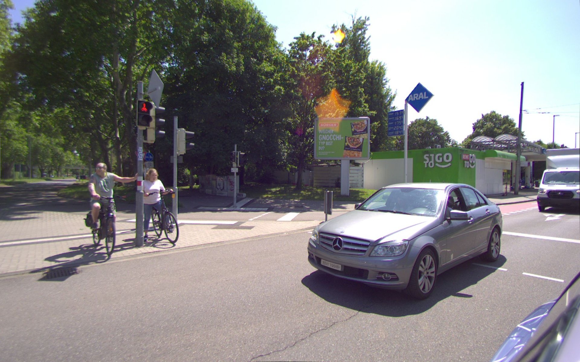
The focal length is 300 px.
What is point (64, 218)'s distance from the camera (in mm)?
10658

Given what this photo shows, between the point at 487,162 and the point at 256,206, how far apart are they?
73.6 ft

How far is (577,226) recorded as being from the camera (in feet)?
32.3

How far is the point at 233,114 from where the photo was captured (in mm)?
19489

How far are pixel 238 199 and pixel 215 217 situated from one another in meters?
7.39

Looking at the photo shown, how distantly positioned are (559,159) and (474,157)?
7.49 m

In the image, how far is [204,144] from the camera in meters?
19.5

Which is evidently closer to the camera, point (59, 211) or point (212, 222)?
point (212, 222)

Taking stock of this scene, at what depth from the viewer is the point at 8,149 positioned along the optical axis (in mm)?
64626

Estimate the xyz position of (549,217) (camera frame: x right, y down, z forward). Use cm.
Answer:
(1072, 156, 1220)

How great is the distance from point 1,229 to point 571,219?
19489mm

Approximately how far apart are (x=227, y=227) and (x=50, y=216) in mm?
7168

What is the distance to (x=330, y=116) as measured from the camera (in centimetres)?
2515

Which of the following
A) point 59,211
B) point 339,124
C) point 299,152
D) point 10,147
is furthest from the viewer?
point 10,147

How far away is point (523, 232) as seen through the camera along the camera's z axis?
8332mm

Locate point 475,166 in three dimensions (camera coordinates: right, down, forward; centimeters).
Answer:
(1554, -85, 2457)

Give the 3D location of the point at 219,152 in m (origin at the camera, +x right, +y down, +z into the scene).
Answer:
(-4.26, -1.58, 19.29)

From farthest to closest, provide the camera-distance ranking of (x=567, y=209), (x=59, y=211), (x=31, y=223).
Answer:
(x=567, y=209) → (x=59, y=211) → (x=31, y=223)

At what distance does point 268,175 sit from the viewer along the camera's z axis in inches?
1521

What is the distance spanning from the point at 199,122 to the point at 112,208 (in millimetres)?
18145

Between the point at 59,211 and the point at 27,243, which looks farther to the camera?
the point at 59,211

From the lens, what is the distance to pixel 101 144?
3878 centimetres

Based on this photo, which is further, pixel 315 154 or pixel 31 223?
pixel 315 154
